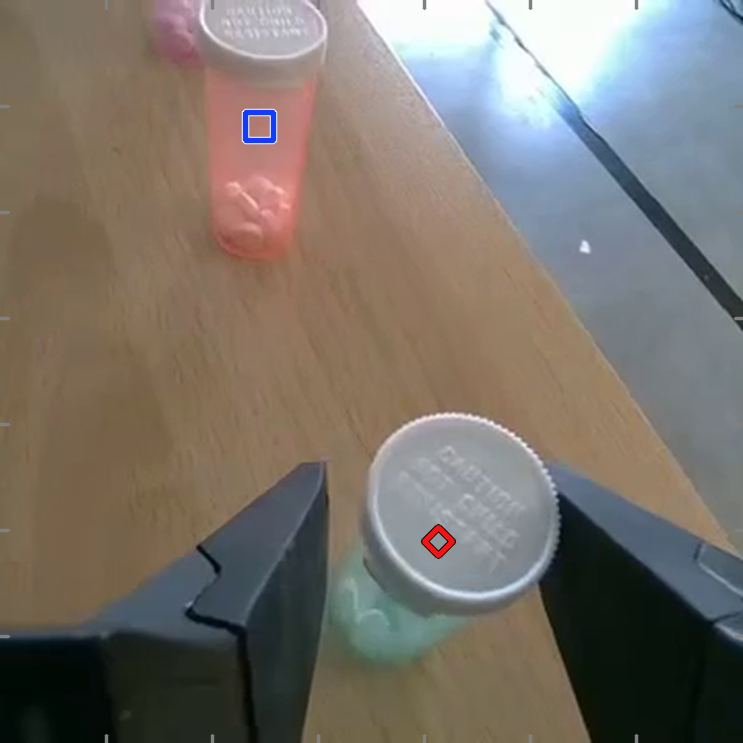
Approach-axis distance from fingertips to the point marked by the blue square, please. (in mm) Roughly 61 millimeters.
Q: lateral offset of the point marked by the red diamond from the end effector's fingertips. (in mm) 3 millimeters to the left.
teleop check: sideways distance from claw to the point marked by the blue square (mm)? 36 millimeters to the left.
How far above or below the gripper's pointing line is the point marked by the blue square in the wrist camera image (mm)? 55 millimeters up.
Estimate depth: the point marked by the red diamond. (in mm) Roughly 82 millimeters.
